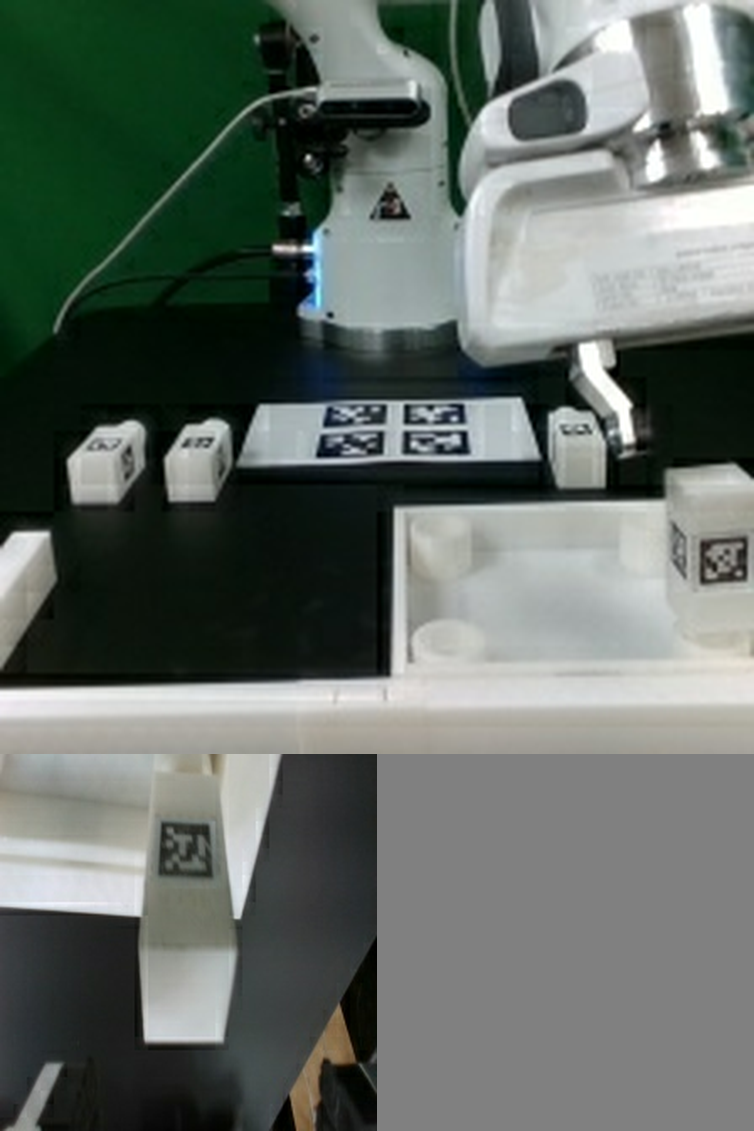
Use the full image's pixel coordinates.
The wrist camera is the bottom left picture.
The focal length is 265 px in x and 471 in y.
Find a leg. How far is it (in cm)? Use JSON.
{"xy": [185, 939], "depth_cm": 8.5}
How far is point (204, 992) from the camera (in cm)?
9.2
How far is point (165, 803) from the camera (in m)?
0.117
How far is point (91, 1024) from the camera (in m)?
0.275
